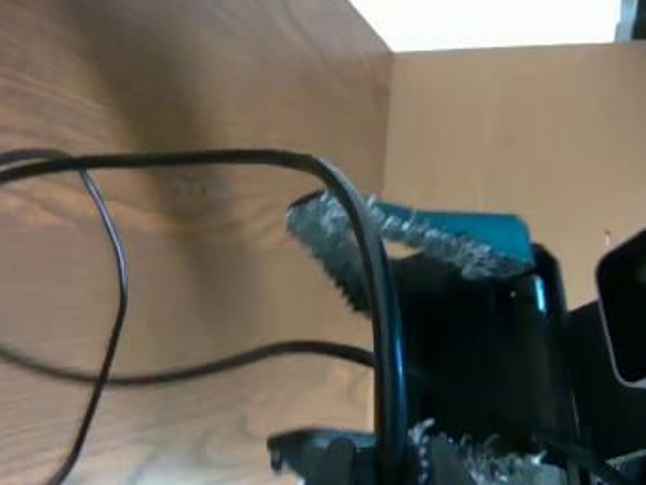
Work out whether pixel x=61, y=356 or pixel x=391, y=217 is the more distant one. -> pixel x=61, y=356
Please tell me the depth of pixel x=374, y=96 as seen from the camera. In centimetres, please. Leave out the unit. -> 96.6
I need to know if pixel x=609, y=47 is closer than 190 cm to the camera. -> yes
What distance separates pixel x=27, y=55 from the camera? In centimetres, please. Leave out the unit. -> 39.9
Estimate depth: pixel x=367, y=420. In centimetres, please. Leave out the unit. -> 101.9
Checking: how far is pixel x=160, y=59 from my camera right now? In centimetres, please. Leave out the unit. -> 50.9
